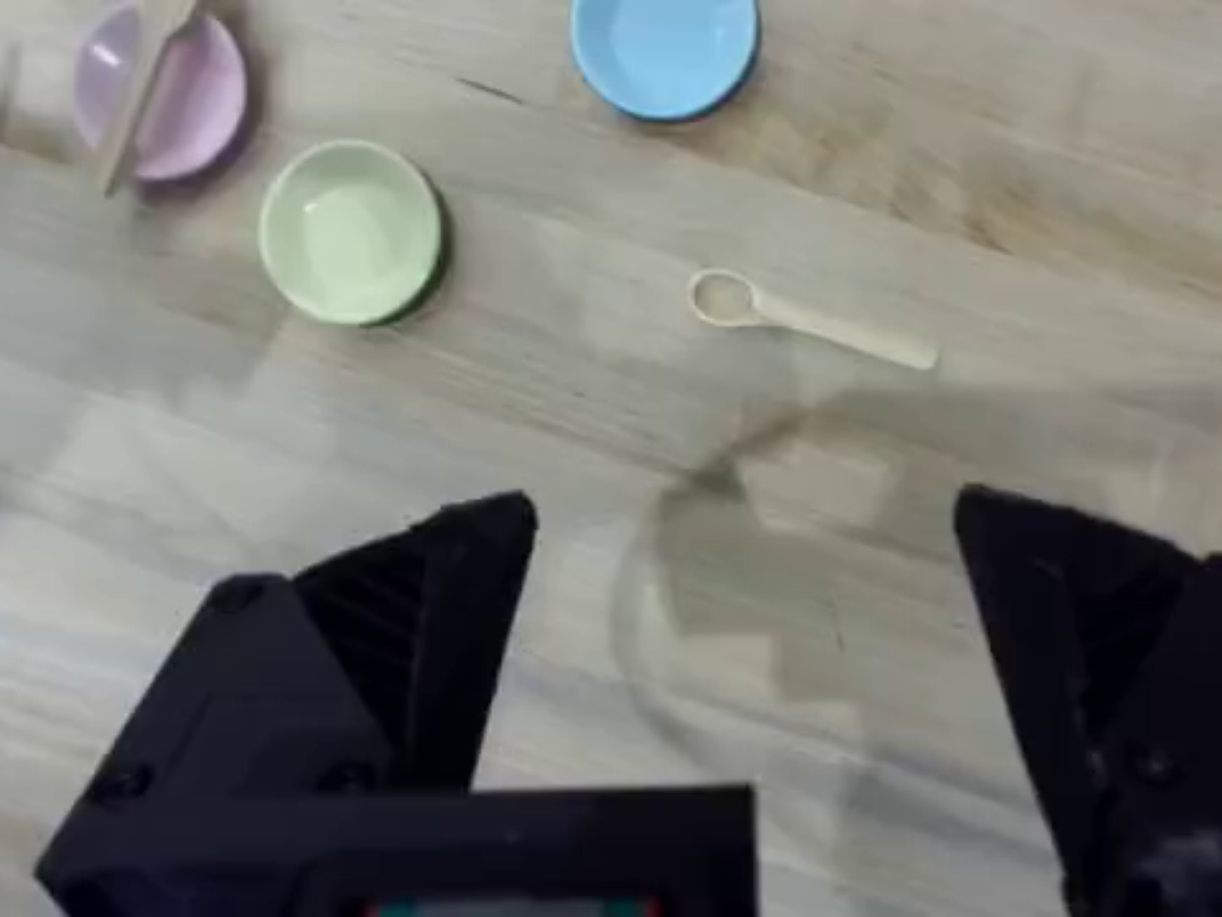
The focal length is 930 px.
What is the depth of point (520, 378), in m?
0.41
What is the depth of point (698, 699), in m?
0.41
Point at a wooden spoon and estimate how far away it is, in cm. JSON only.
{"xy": [808, 322], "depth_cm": 40.2}
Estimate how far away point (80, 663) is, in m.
0.42
